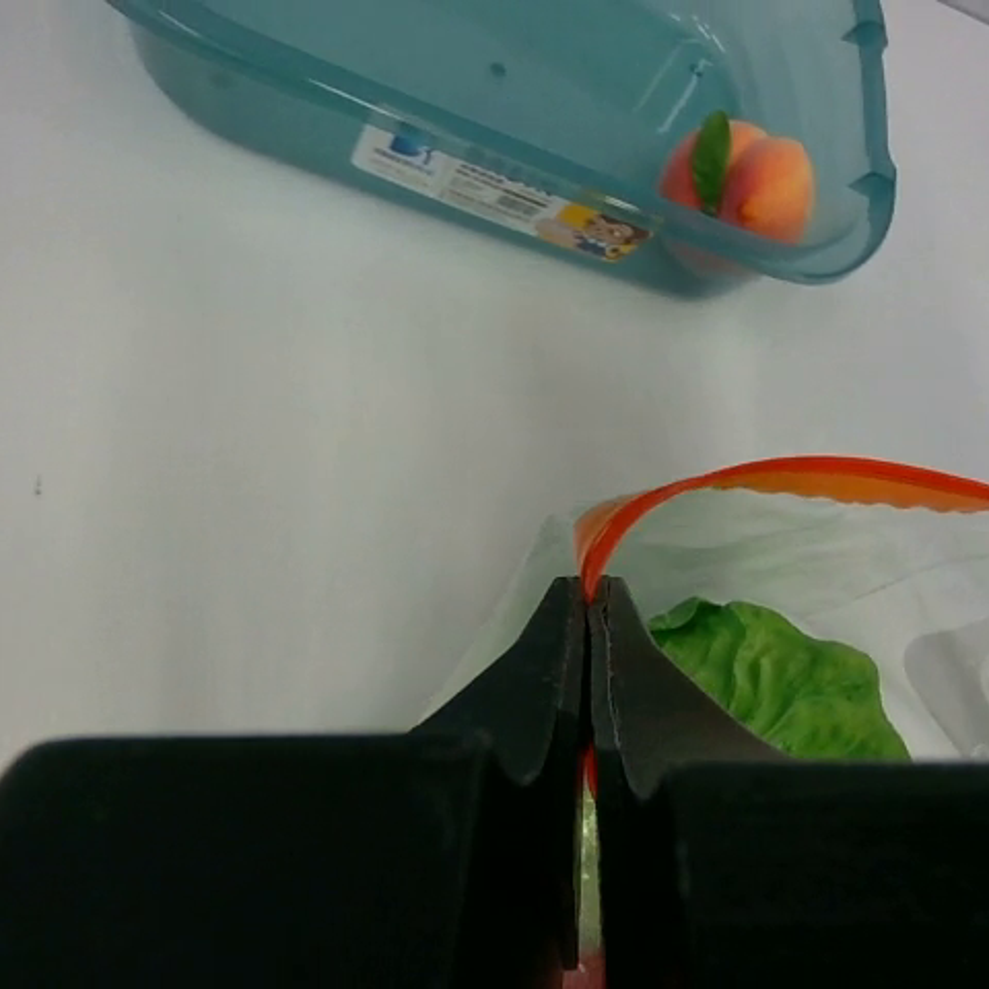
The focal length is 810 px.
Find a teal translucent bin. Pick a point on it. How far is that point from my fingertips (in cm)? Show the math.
Where the fingertips would meet: pixel (588, 599), depth ≈ 14.9 cm
Teal translucent bin: pixel (528, 122), depth ≈ 40.4 cm
Ahead = object depth - fingertip depth = 40.4 - 14.9 = 25.5 cm
Right of the fingertips ≈ -2.9 cm
Down from the fingertips ≈ -20.7 cm
Straight-line distance = √(ahead² + right² + down²) = √(25.5² + (-2.9)² + (-20.7)²) = 33.0 cm
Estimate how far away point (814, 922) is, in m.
0.03
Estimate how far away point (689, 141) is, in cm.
37.3
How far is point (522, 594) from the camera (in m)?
0.33
